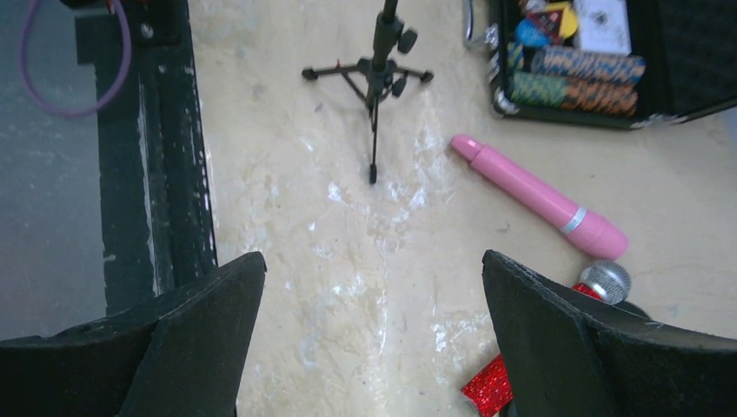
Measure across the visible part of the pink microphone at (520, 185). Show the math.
Real span ~ 23.4 cm
Edge pixels: (452, 140), (623, 253)
Span in the image = sqrt((623 - 452)**2 + (253 - 140)**2) = 205 px
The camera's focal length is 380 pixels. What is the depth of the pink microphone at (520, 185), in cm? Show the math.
Depth = focal length * real span / span in the image = 380 * 23.4 / 205 = 43.4 cm
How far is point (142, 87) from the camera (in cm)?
44.2
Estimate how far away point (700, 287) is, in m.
0.470
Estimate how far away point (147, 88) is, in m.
0.443
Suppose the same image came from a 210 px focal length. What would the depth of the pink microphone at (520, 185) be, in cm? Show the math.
Depth = focal length * real span / span in the image = 210 * 23.4 / 205 = 24.0 cm
